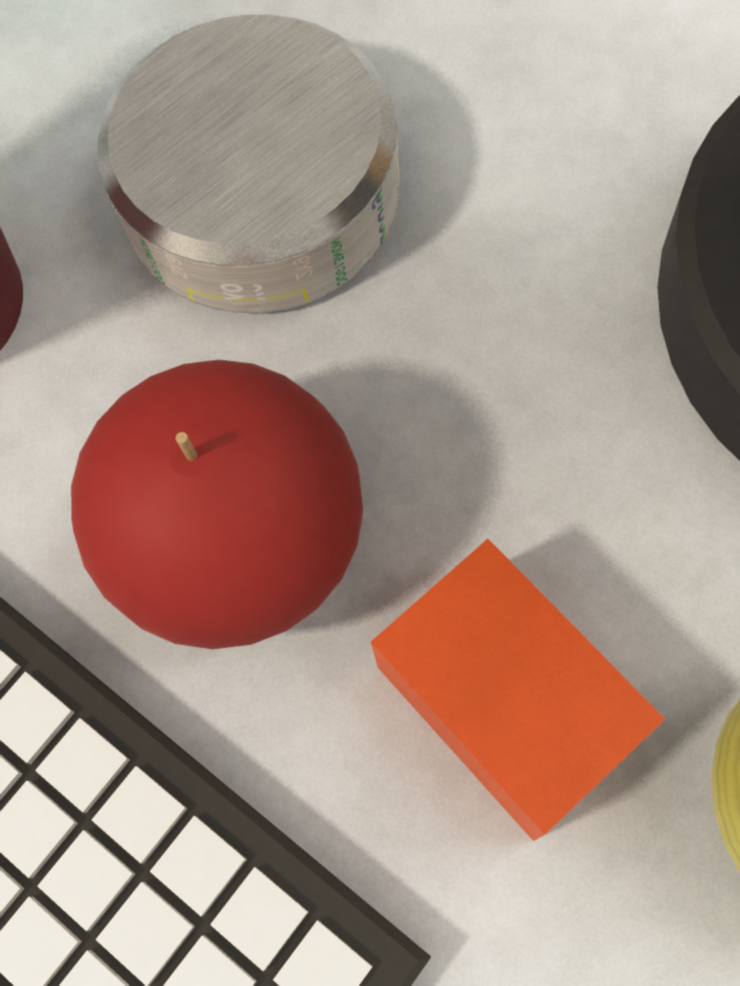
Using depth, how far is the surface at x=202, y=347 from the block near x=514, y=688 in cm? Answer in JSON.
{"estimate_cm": 14.0}
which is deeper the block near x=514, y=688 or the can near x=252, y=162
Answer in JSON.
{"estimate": "can"}
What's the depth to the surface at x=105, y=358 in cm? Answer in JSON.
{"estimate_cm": 33.0}
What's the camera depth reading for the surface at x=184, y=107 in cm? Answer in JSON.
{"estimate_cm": 31.6}
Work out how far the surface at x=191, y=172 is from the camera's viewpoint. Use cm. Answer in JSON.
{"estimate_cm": 30.8}
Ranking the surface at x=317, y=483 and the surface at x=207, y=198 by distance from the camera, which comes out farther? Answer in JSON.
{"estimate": "surface at x=207, y=198"}
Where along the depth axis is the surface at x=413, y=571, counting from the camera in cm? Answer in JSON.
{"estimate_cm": 30.2}
